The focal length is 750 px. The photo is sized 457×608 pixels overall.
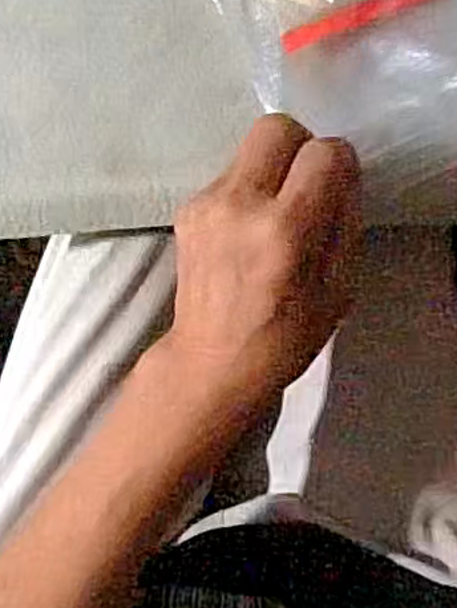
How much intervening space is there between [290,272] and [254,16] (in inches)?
5.56

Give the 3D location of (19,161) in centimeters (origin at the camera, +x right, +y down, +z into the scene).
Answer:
(-10.0, -6.8, 35.5)

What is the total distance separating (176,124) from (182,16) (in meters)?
0.06

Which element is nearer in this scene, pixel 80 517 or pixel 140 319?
pixel 80 517

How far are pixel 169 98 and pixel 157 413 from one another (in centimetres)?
15.0

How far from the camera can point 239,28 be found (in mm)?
352

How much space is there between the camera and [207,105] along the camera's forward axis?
1.165ft

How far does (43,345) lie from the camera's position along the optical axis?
0.41 meters

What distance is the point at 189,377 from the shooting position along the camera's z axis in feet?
1.02

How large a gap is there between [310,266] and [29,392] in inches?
7.44

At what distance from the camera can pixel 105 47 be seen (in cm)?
36.0

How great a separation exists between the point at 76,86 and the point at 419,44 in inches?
6.53

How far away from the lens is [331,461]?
1.348ft

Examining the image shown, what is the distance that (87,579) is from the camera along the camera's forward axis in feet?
0.99

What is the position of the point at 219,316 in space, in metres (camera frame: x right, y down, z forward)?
(-0.003, 0.005, 0.302)

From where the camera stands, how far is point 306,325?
30.4 centimetres

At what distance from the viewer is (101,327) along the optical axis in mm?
396

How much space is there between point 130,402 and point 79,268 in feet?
0.36

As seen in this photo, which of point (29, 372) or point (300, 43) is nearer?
point (300, 43)

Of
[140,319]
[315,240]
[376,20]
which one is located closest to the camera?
[315,240]

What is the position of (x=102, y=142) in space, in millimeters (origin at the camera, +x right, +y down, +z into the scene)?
(-60, -77, 356)

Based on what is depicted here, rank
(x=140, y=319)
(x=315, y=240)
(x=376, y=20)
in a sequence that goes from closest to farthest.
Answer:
(x=315, y=240), (x=376, y=20), (x=140, y=319)

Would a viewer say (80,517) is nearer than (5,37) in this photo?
Yes
